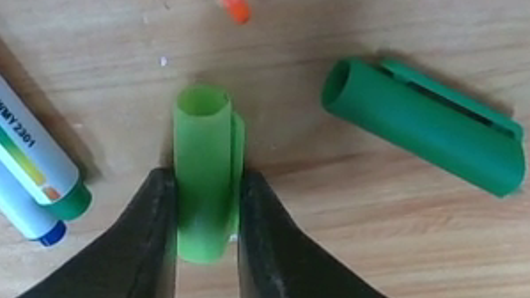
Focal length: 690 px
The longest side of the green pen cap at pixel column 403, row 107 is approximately 4.1 cm.
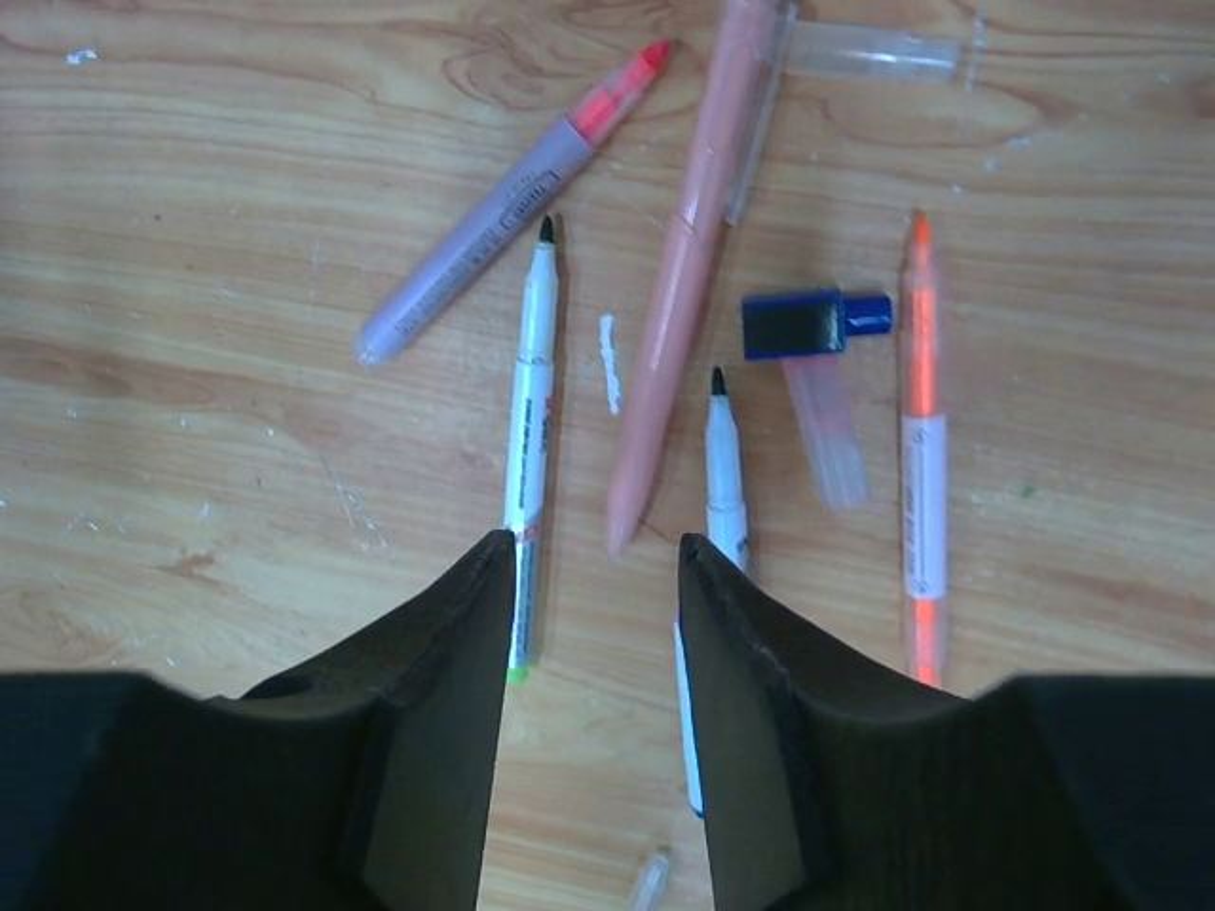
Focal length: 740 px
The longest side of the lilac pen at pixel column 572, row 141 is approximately 10.5 cm.
